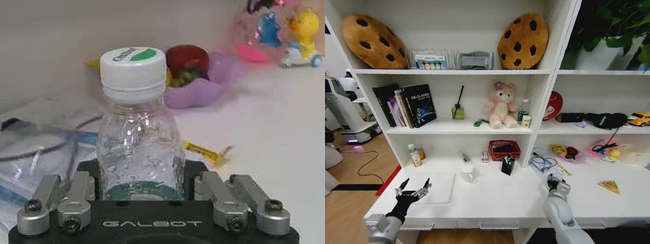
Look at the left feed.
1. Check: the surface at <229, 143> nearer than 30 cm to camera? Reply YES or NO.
NO
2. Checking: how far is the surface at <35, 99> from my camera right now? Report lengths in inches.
about 22.0 in
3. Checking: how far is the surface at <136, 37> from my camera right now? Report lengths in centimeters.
about 65.5 cm
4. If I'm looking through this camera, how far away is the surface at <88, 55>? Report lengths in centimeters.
about 59.7 cm
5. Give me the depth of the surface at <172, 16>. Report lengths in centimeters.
about 69.9 cm
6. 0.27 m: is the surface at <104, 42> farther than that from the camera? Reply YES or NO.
YES
